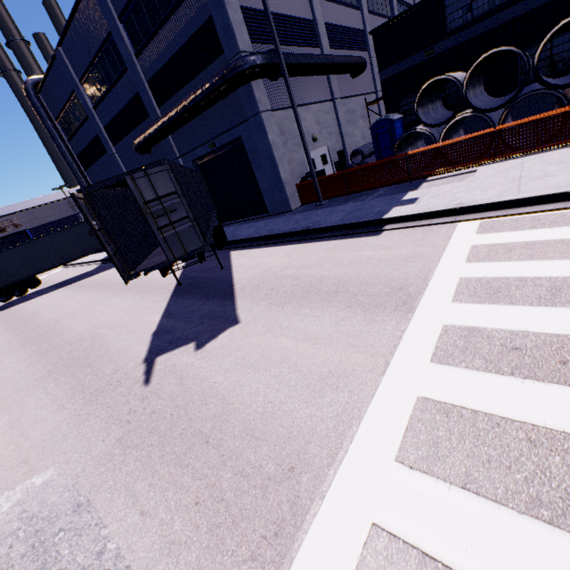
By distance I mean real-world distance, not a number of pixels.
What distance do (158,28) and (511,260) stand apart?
20.0 metres

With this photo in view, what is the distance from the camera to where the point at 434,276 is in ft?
17.8

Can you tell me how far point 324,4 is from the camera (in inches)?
733

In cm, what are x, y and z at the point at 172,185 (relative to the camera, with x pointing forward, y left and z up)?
(698, 276, 243)

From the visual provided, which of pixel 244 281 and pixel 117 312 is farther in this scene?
pixel 117 312

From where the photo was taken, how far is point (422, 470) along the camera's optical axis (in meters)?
2.59

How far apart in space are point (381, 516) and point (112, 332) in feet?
28.3

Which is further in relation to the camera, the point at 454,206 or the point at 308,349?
the point at 454,206

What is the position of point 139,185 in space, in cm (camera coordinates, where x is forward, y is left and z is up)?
(652, 333, 227)

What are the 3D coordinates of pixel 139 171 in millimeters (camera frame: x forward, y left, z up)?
(6812, 3481, 2714)

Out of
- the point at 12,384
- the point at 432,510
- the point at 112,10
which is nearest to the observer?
the point at 432,510

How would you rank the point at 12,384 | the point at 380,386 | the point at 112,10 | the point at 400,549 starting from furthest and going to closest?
the point at 112,10
the point at 12,384
the point at 380,386
the point at 400,549

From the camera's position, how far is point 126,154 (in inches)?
907

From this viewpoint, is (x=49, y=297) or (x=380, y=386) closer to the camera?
(x=380, y=386)

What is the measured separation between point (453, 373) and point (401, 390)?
648mm

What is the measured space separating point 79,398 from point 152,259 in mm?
4095

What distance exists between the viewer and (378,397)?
3.44 meters

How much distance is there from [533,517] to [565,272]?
12.4 feet

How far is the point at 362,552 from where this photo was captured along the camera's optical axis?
2230 millimetres

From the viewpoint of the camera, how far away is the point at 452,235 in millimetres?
6727

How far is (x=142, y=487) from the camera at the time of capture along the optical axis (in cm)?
341

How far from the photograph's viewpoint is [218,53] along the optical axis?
551 inches

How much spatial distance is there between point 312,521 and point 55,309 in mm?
16720
